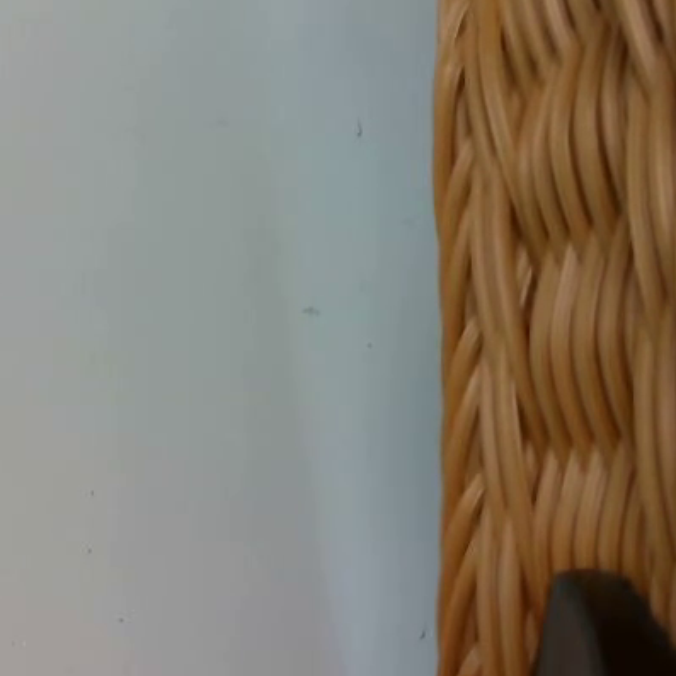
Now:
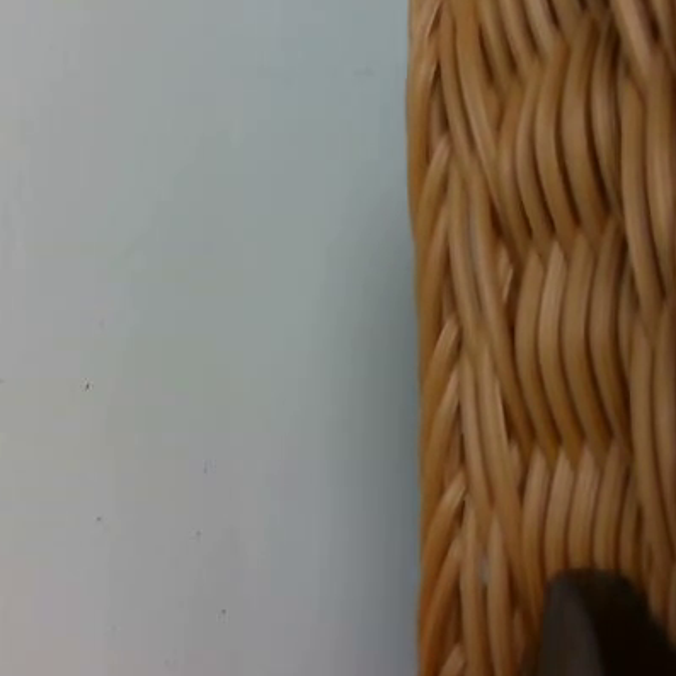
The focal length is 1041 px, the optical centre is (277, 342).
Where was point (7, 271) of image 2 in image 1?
out of view
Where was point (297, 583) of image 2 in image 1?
[193, 590]
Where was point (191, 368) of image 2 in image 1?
[71, 403]
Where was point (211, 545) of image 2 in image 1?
[105, 562]
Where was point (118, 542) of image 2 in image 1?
[12, 566]
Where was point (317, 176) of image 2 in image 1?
[182, 219]
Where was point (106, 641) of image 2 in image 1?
[7, 657]
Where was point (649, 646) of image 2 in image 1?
on the gripper
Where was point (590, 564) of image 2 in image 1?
moved
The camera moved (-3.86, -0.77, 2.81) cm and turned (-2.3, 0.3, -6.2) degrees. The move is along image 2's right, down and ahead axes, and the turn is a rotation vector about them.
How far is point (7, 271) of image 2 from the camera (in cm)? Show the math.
In image 1: out of view, so can't triangulate
Estimated depth ≈ 23.8 cm
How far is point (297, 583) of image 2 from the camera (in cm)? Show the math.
In image 1: (193, 590)
Lens distortion: small
Without the rotation = (193, 590) rotated by (2.3, -0.3, 6.2) degrees = (164, 536)
Shift in x = 164 − 297 = -133 px
Pixels from centre = 164 − 277 = -113 px
Depth = (focal length × move right − pixels from centre × move ahead) / shift = (1041 × (-3.86) − (-113) × 2.81) / (-133) = (-4018.26 − (-317.53)) / (-133) = -3700.73 / (-133) = 27.8 cm
